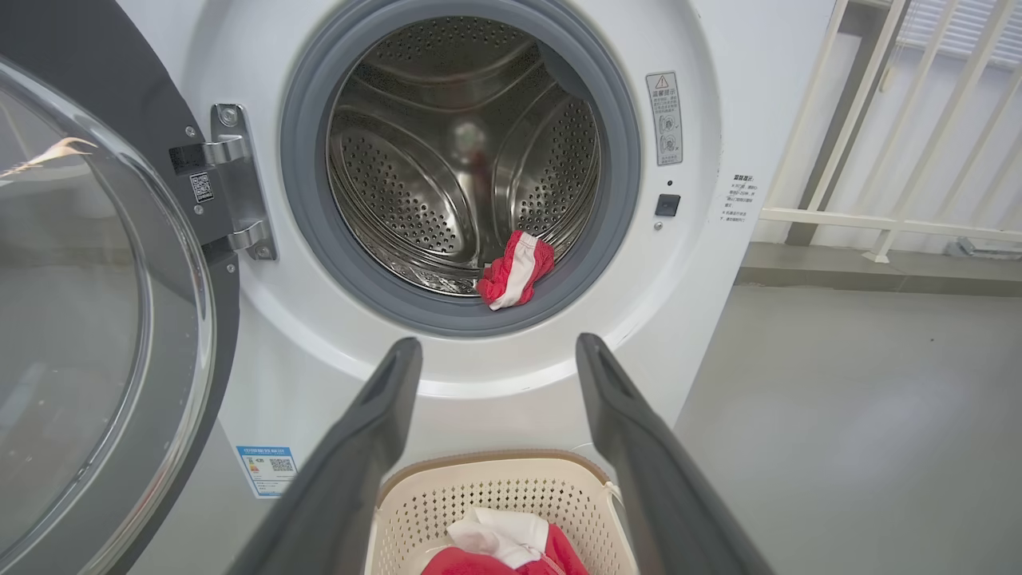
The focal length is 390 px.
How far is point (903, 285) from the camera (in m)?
1.416
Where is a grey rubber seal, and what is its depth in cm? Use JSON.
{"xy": [437, 314], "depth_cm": 43.7}
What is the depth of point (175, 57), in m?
0.275
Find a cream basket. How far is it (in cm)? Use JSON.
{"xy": [552, 484], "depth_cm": 52.6}
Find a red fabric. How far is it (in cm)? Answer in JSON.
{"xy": [491, 286], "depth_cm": 46.1}
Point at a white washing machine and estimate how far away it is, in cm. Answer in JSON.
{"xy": [285, 160], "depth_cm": 33.7}
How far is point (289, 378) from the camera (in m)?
0.433
